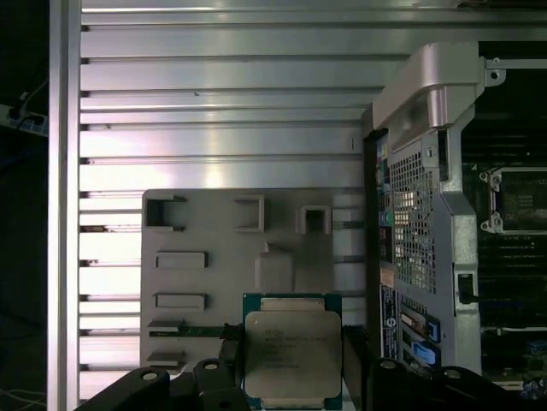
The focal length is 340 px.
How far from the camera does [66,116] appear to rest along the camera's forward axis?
399 millimetres

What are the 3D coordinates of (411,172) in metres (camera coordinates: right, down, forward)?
(0.119, -0.032, 0.290)

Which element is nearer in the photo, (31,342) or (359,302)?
(359,302)

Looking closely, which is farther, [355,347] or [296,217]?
[296,217]

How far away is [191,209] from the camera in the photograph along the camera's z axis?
1.269 ft

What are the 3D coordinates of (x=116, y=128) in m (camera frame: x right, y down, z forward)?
(-0.185, -0.096, 0.397)

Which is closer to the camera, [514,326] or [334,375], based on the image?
[334,375]

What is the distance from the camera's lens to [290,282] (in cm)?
24.5

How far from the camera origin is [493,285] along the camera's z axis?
372mm

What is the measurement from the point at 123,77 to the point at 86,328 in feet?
0.972

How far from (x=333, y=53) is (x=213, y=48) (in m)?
0.144

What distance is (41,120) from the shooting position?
47.00 inches

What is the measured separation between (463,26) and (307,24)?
0.621 feet

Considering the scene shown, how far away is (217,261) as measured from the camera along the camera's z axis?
0.384 m

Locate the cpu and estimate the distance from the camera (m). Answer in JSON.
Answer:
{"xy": [292, 348], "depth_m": 0.143}

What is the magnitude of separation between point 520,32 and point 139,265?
1.745ft

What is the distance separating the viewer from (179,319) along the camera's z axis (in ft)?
1.249

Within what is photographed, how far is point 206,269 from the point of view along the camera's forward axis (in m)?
0.384
